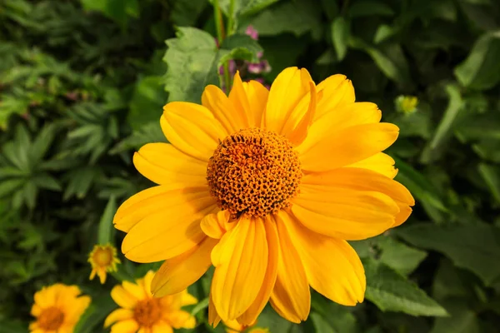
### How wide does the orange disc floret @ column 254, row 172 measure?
approx. 2.3 centimetres

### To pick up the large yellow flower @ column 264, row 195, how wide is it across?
approx. 7.4 centimetres

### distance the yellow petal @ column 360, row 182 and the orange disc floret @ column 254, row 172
approx. 2.6 centimetres

